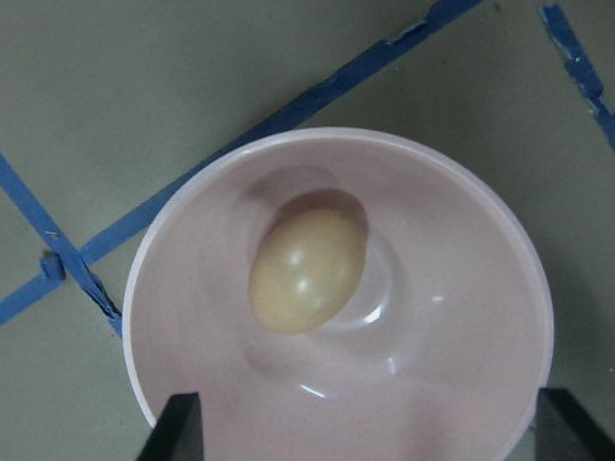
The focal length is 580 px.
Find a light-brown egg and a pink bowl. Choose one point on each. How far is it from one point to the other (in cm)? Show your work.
Light-brown egg: at (307, 270), depth ≈ 23.2 cm
Pink bowl: at (467, 399), depth ≈ 23.2 cm
Offset in the image plane ≈ 8.2 cm
Depth offset = 23.2 - 23.2 = 0.0 cm
Distance = sqrt(offset in the image plane^2 + depth offset^2) = sqrt(8.2^2 + 0.0^2) = 8.2 cm
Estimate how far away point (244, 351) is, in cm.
25.8
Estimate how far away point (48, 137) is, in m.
0.260
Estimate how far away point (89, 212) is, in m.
0.267
